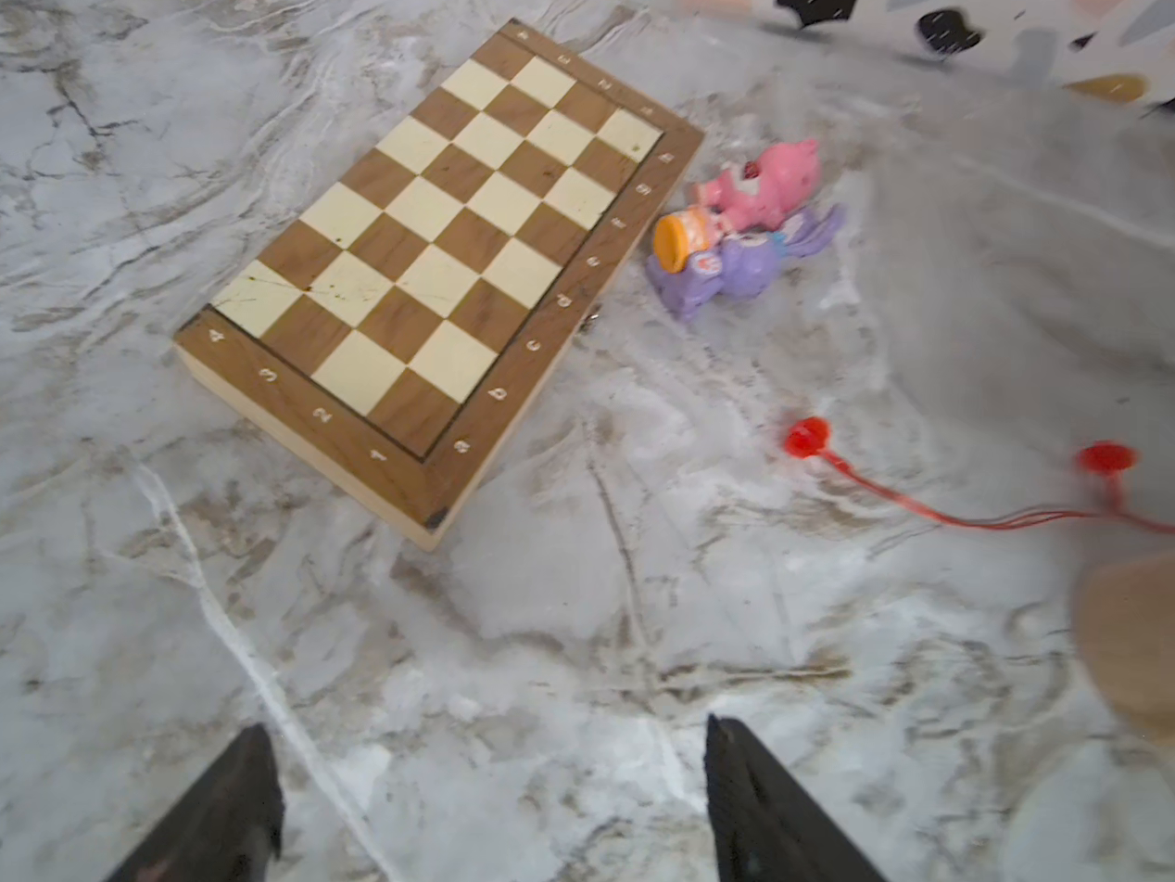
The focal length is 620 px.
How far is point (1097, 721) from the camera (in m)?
0.250
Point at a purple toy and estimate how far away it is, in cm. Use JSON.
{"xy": [732, 269], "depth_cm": 28.1}
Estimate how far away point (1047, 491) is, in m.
0.294
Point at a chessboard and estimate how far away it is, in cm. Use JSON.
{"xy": [386, 335], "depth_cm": 24.5}
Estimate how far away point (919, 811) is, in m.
0.227
